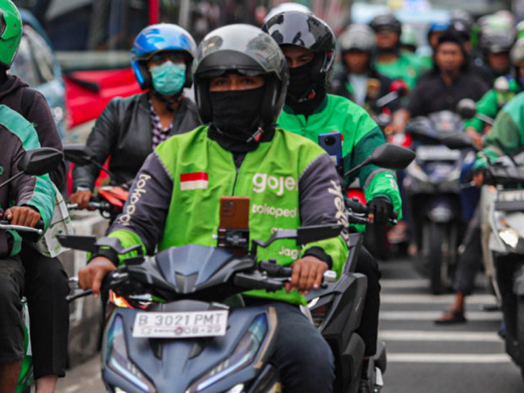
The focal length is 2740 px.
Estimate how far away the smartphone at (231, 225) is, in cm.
860.9
